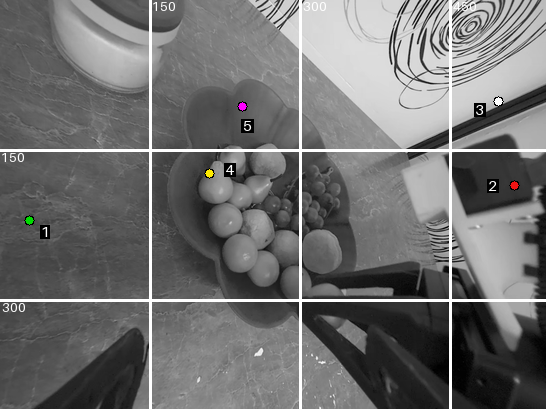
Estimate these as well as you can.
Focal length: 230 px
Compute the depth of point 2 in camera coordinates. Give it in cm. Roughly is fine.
11 cm
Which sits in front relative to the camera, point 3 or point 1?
point 1
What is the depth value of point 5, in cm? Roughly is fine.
26 cm
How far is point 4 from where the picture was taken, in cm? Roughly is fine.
20 cm
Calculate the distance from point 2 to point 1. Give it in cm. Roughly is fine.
27 cm
